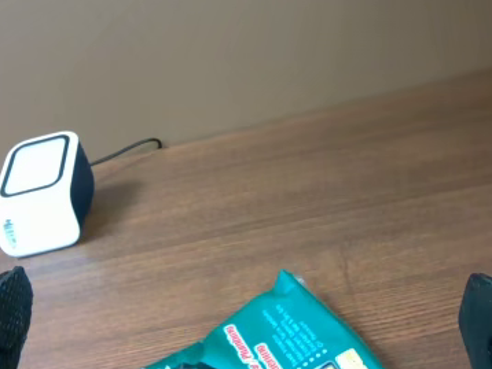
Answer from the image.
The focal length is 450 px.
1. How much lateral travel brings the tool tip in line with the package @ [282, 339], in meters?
right: 0.021
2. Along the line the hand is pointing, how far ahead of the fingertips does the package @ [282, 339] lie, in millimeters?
120
